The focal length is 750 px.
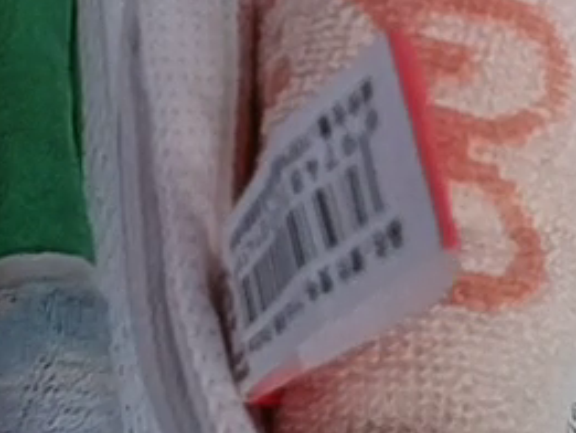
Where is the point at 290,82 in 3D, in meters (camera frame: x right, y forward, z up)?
(0.000, 0.081, 0.014)

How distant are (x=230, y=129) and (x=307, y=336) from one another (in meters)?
0.031

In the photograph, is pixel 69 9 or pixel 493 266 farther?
pixel 69 9

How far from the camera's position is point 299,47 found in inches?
3.18

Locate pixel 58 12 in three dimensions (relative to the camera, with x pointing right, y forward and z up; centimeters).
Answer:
(-9.3, 28.5, 8.0)

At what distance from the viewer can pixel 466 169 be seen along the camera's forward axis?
0.076 metres

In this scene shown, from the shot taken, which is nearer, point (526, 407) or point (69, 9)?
point (526, 407)

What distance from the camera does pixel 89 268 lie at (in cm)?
25.0

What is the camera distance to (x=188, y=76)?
0.084 metres

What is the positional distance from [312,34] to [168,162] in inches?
0.82

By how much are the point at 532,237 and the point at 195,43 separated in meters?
0.044

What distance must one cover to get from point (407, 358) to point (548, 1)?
0.043m

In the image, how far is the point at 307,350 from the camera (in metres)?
0.063

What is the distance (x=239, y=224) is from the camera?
7.5 cm

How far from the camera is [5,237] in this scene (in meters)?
0.243

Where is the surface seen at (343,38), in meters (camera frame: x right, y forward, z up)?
(0.006, 0.077, 0.019)

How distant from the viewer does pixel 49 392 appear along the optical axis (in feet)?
0.733

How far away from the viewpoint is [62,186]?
0.258 m

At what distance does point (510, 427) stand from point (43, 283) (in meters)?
0.196
